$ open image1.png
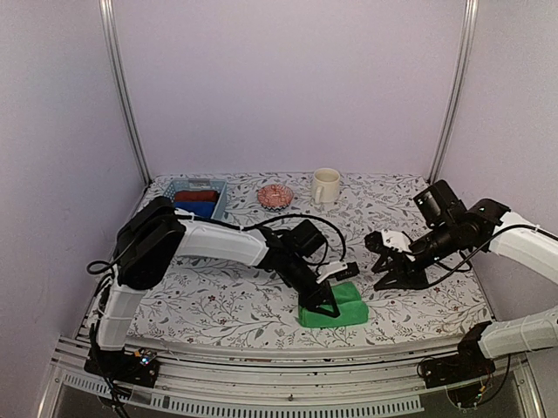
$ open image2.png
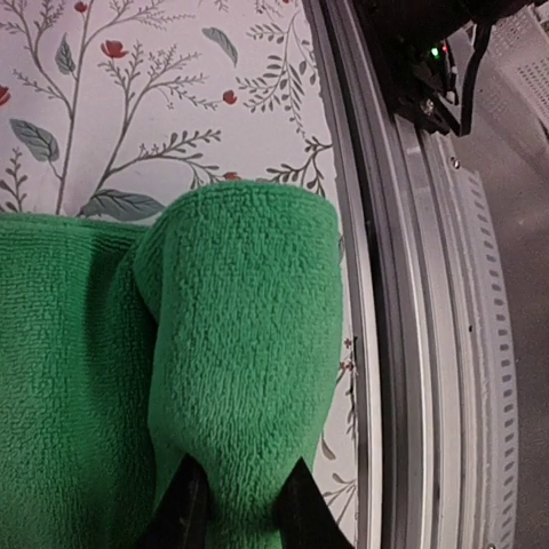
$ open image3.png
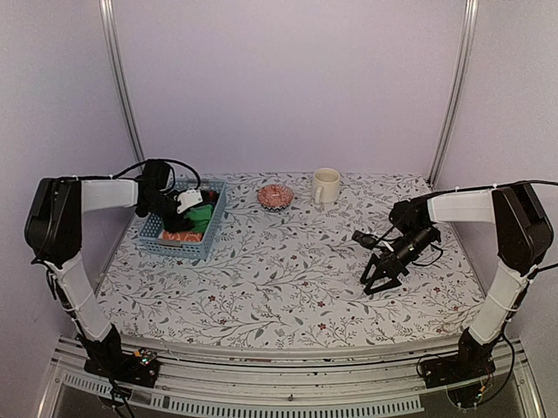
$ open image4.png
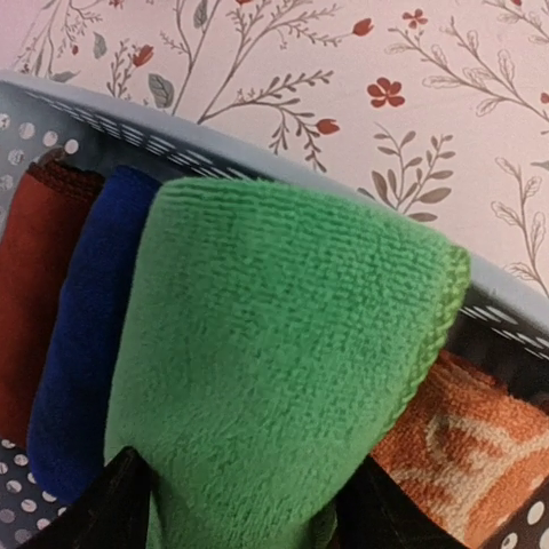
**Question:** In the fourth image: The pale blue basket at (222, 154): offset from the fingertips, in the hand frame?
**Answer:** 0.5 cm left, then 7.3 cm up, then 3.0 cm forward

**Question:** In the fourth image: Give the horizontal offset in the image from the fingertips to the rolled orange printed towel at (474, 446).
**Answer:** 6.0 cm right

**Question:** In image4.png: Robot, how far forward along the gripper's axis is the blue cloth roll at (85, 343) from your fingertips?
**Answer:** 4.1 cm

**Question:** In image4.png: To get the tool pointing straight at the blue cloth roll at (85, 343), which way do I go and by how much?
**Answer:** 5.5 cm left, then 0.9 cm up

